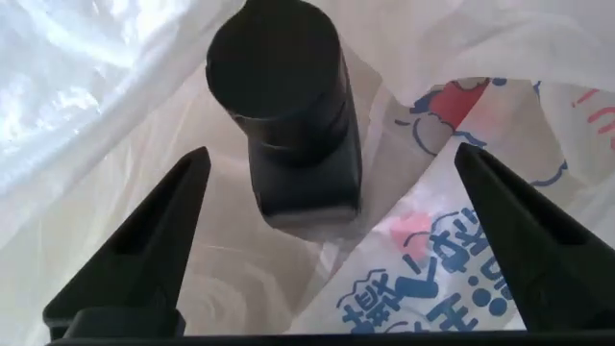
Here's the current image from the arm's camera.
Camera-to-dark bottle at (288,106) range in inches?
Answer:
It's roughly 2.8 in from the lens.
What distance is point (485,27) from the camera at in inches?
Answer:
It's about 5.6 in away.
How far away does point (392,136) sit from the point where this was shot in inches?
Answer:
Looks like 7.4 in.
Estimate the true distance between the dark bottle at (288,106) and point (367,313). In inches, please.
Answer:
It comes to 5.3 in.
